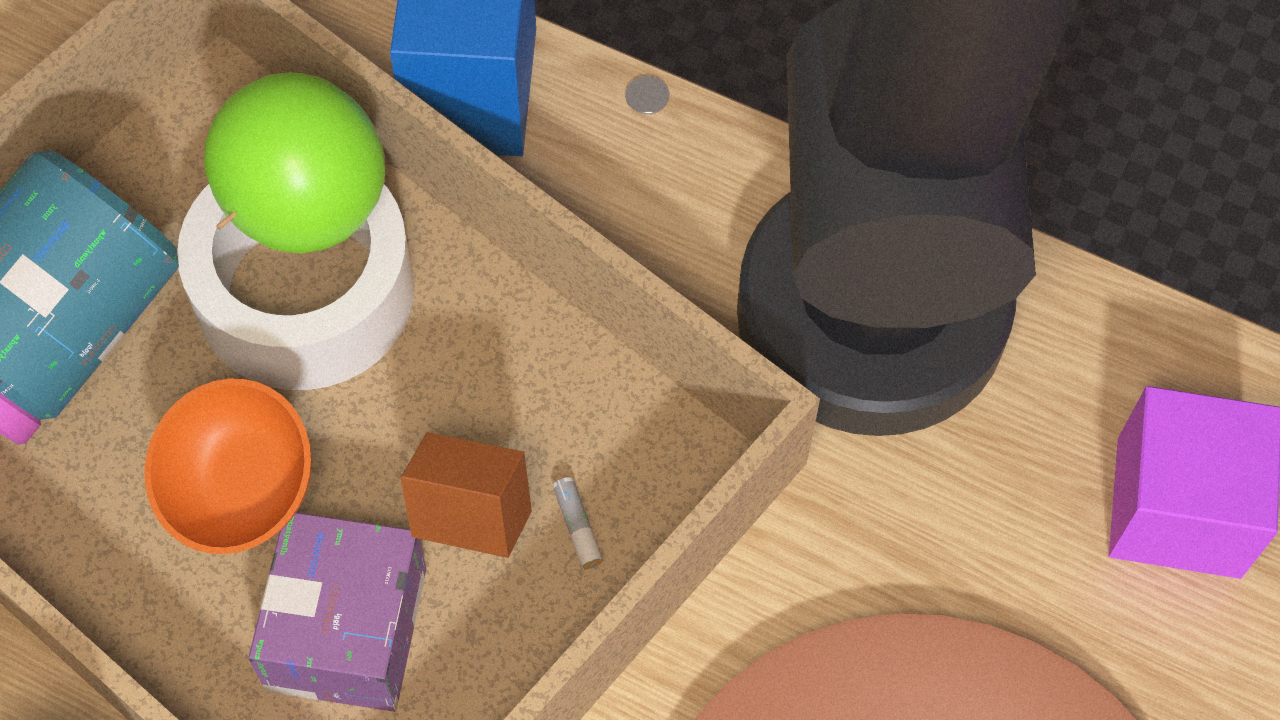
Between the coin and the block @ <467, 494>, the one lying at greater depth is the coin.
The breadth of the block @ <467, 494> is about 2.4 inches.
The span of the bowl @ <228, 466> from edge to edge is 3.1 inches.
